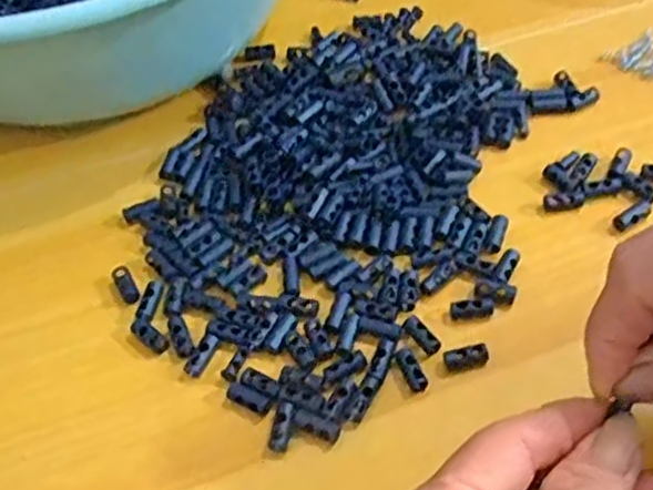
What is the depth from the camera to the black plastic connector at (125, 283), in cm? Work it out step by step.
Edges: (116, 267), (134, 303)
Real size across the view ≈ 1.9 cm
Apparent size = √((134 − 116)² + (303 − 267)²) = 40 px
Focal length ≈ 740 px
Depth = focal length × real size / apparent size = 740 × 1.9 / 40 = 35.1 cm
